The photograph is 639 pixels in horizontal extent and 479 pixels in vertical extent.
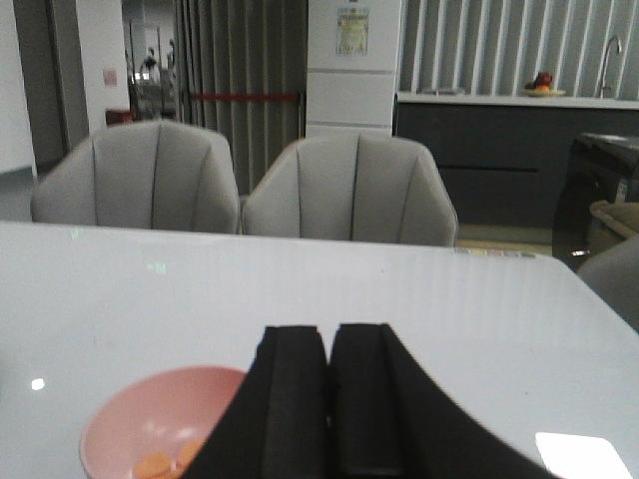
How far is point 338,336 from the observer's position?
11.3 centimetres

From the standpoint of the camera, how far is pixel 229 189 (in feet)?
3.589

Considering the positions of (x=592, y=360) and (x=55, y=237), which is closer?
(x=592, y=360)

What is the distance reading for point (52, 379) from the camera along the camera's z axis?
47.6 cm

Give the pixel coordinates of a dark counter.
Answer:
[480, 150]

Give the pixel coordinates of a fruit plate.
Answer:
(539,89)

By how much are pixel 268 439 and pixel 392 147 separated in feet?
3.540

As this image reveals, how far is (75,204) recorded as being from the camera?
3.711 ft

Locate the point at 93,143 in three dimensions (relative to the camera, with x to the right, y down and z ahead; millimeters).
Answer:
(-543, -203, 1162)

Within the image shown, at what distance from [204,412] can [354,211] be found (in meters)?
0.774

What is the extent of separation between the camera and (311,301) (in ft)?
2.131

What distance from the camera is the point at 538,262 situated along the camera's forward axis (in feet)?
2.623

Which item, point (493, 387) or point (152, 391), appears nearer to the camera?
point (152, 391)

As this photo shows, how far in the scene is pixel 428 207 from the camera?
3.384 feet

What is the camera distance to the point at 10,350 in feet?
1.715

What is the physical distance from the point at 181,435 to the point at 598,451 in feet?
1.116

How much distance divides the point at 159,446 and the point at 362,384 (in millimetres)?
356

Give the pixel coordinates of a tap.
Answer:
[603,75]

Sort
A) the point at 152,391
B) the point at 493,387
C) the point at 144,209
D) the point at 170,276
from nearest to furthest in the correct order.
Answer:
the point at 152,391 → the point at 493,387 → the point at 170,276 → the point at 144,209

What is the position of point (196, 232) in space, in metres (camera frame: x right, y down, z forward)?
(-0.298, 0.007, 1.145)
